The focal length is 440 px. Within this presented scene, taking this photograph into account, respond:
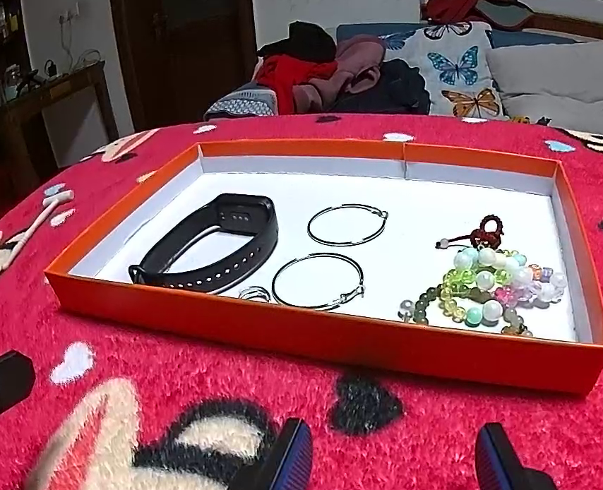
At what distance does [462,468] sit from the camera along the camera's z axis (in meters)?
0.132

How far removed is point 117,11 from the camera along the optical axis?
2.075 meters

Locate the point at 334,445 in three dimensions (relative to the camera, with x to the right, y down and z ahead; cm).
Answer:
(1.0, 7.4, 14.9)

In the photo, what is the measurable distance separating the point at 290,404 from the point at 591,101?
5.958 ft

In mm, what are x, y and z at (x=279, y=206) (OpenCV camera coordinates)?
(-16, -28, 314)

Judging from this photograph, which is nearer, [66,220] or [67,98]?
[66,220]

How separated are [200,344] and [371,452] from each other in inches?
4.05

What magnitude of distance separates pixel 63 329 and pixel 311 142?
0.744 feet

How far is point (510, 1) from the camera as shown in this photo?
1.595m

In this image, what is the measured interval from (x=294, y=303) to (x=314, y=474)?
0.097 metres

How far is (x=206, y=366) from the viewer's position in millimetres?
194

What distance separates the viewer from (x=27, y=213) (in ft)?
1.451

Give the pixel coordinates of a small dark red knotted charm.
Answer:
(485, 234)

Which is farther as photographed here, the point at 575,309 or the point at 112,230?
the point at 112,230

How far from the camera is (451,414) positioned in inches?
6.04

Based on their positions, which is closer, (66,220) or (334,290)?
(334,290)

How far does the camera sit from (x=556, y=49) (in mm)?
1416

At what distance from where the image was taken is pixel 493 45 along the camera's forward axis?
1.536 metres
